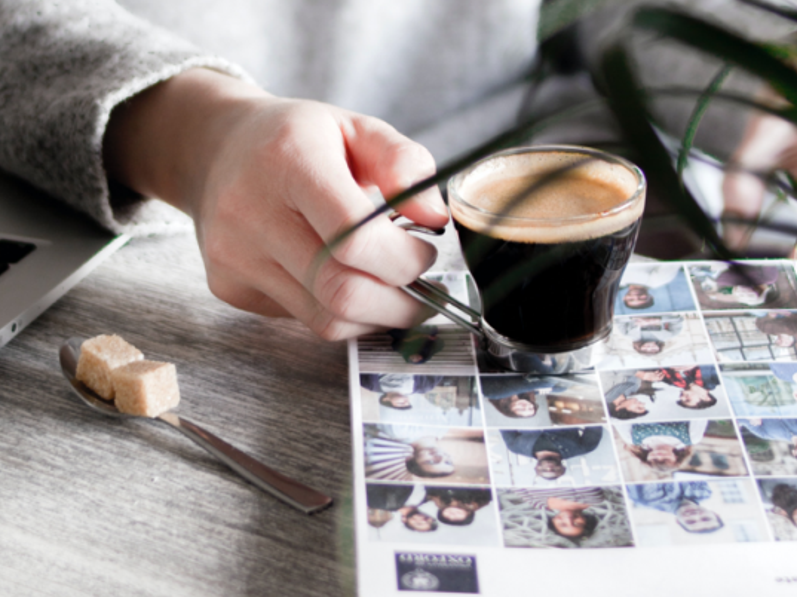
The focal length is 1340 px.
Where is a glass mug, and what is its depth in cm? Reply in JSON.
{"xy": [542, 253], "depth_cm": 49.4}
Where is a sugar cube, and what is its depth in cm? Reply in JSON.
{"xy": [104, 361], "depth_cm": 51.7}
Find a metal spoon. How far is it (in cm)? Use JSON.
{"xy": [204, 438], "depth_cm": 49.6}
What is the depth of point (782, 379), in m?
0.497
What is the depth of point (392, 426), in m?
0.488
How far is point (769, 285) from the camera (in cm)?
54.8
